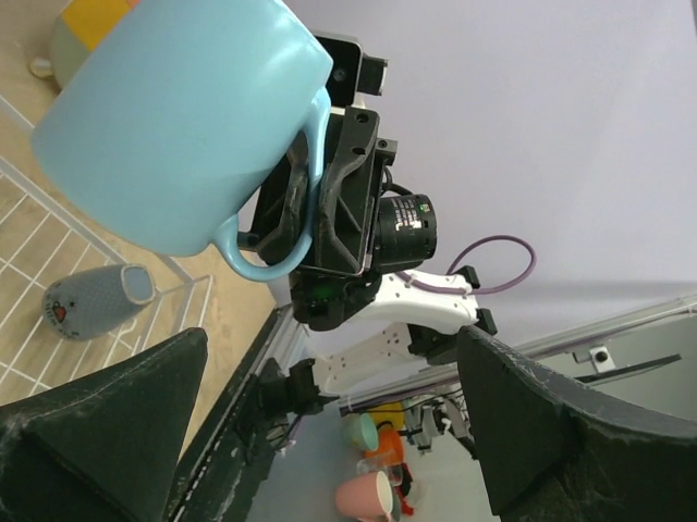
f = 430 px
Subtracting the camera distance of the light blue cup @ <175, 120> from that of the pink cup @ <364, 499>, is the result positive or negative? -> Positive
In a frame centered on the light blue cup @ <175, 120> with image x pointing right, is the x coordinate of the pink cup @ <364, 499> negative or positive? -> Positive
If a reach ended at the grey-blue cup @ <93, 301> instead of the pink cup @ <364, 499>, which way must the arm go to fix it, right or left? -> Right
